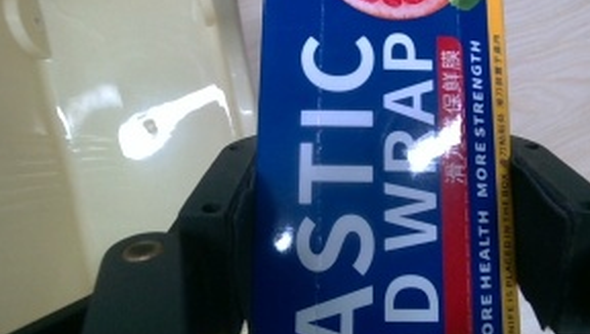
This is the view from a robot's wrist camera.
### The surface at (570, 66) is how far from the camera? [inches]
About 15.5 in.

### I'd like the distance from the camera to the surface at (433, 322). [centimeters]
That's 8.2 cm.

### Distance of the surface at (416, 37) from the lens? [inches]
Maybe 3.5 in.

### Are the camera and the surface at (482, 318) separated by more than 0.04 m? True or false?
True.

